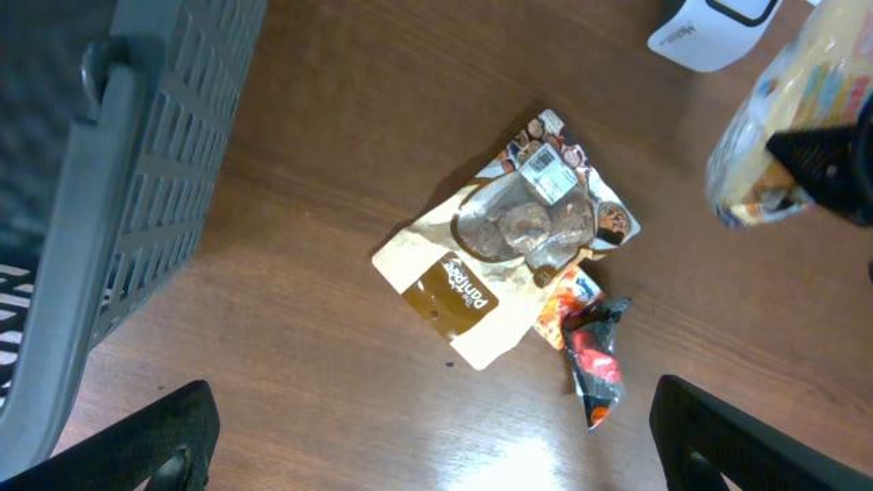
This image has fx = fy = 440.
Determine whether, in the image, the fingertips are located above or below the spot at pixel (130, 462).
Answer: Above.
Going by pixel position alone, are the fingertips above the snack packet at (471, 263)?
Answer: No.
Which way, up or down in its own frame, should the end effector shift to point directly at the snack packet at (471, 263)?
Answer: Down.
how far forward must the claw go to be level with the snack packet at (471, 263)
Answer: 11.8 inches.
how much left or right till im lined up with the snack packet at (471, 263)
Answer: Right 1.2 inches.
